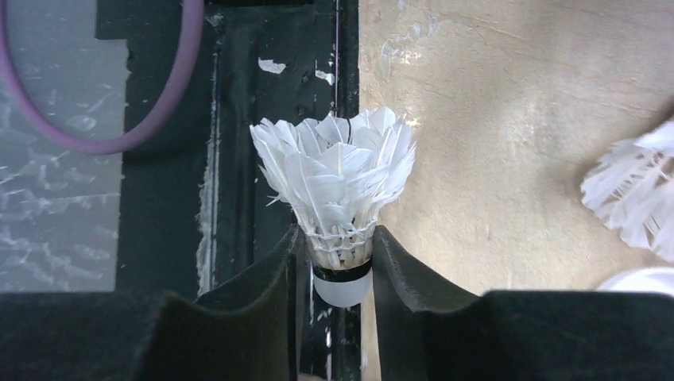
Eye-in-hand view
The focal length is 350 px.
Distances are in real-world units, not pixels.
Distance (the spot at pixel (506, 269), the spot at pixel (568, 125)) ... 0.078 m
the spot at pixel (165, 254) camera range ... 0.171 m
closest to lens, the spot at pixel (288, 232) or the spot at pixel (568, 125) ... The spot at pixel (288, 232)
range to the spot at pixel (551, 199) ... 0.168 m
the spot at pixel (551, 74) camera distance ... 0.172 m
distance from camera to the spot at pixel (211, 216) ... 0.172 m
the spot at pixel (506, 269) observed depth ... 0.168 m
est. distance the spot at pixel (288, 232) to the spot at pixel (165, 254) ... 0.080 m
